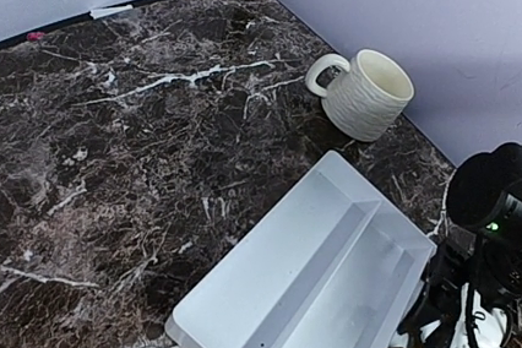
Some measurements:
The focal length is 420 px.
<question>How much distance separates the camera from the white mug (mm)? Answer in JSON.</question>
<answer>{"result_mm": 503}</answer>
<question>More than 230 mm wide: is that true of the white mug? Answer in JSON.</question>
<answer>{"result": false}</answer>
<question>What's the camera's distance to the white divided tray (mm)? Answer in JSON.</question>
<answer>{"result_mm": 358}</answer>
